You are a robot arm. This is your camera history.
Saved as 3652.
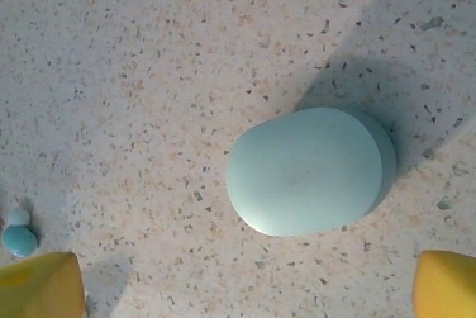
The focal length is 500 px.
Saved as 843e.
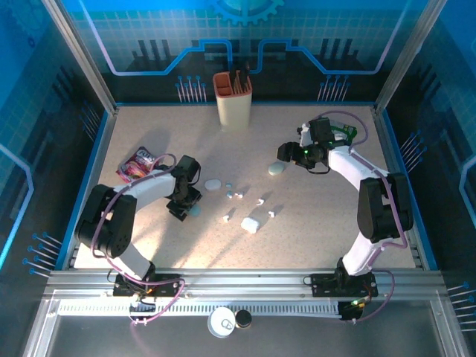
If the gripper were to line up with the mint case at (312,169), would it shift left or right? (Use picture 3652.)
right

